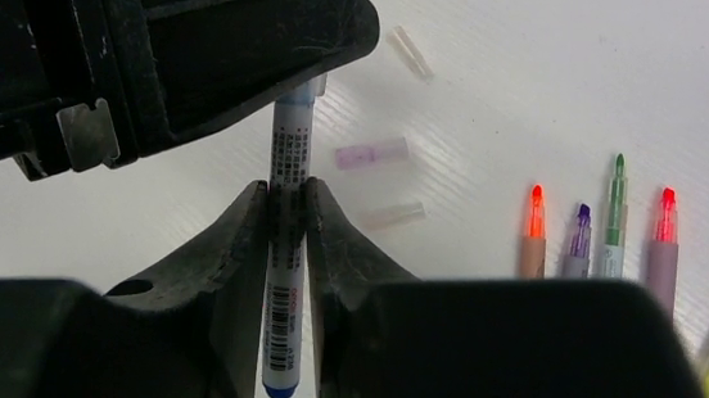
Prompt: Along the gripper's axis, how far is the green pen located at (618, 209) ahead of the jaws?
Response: 43 mm

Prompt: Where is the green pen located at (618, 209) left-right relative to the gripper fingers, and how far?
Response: 155 mm to the right

